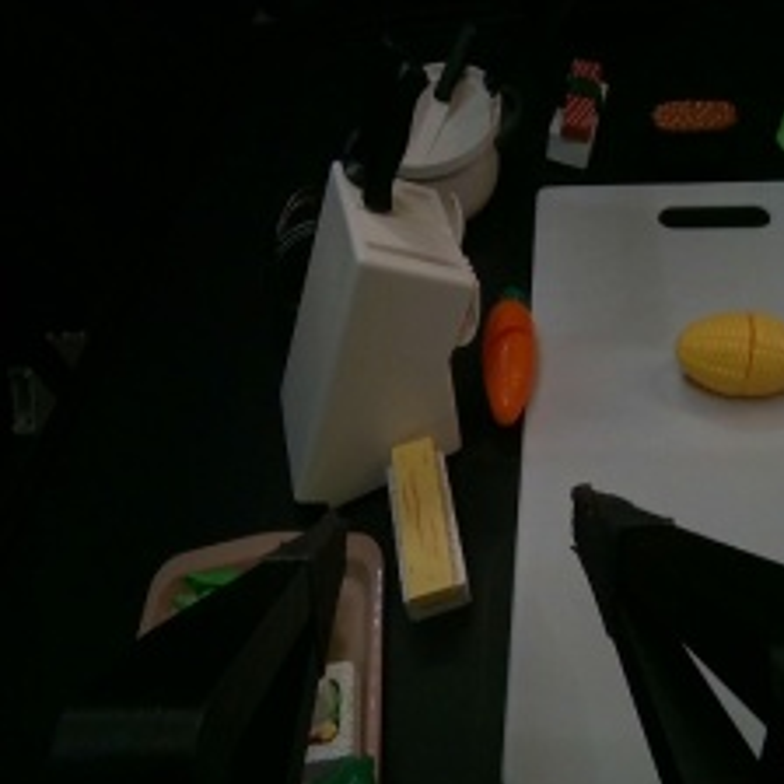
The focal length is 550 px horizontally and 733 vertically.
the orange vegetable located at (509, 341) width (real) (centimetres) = 3
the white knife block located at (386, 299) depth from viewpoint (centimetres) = 27
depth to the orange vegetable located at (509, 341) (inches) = 14
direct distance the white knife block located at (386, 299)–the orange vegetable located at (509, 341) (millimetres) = 113
